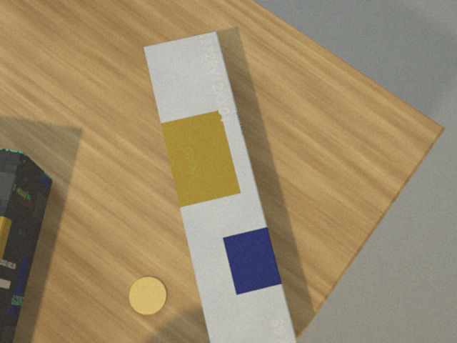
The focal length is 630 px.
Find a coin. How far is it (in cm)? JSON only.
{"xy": [147, 296], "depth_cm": 36.7}
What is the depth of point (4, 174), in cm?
32.5
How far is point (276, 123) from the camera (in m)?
0.397
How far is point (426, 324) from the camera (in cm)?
113.6
